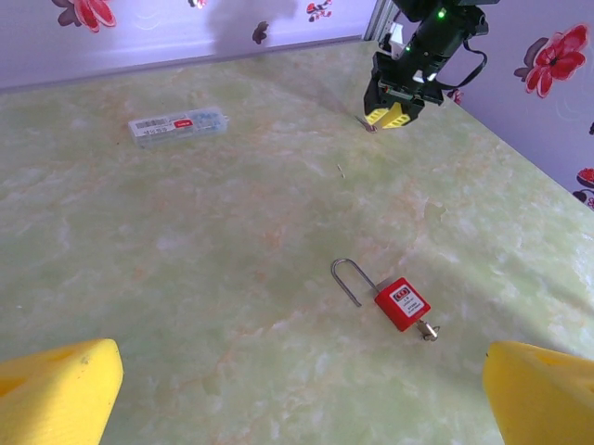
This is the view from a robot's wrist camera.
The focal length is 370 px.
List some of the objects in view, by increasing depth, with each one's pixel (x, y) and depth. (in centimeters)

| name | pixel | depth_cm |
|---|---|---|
| small metal pin | [429, 333] | 38.3 |
| red padlock | [400, 300] | 38.6 |
| clear plastic box | [148, 133] | 46.3 |

